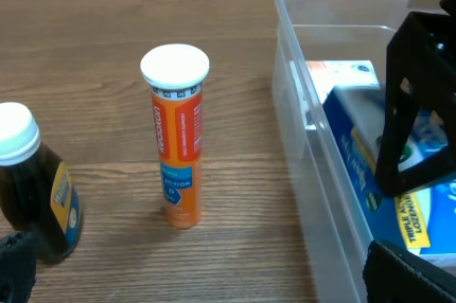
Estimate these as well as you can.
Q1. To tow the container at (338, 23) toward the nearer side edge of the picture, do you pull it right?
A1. Yes.

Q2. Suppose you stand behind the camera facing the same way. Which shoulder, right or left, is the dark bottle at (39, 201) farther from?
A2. Right.

